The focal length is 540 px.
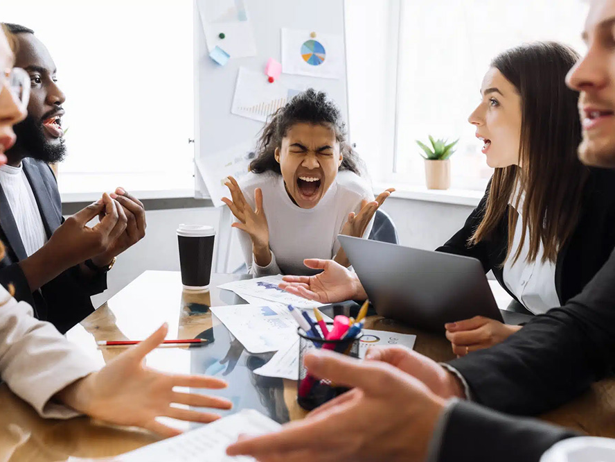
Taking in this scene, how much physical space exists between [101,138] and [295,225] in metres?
1.44

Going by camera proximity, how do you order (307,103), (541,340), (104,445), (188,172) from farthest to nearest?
(188,172)
(307,103)
(541,340)
(104,445)

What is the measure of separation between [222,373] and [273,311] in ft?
1.14

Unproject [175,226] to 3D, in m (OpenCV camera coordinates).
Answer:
(-0.71, -0.02, 2.90)

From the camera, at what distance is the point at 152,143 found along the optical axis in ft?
9.87

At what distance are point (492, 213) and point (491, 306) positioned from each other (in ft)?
2.15

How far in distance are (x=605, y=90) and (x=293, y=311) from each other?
20.6 inches

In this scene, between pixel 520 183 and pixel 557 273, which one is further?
pixel 520 183

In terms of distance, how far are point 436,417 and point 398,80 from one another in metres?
3.16

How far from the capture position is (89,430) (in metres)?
0.66

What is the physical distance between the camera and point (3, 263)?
133 centimetres

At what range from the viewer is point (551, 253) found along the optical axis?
130 cm

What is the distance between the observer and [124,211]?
1.47 metres

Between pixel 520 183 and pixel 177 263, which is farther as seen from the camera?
pixel 177 263

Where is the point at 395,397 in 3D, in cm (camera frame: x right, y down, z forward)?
(9, 16, 53)

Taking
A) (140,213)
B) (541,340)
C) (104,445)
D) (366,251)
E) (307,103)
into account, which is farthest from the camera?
(307,103)

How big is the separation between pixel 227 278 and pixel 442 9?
240 cm

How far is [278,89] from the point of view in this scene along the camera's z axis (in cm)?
276

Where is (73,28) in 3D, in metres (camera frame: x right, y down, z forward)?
(-1.17, -1.01, 2.72)

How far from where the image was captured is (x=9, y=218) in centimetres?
139

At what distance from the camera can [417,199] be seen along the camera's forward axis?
120 inches

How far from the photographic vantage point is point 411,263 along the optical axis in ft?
3.23

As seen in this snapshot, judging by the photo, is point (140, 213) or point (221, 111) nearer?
point (140, 213)
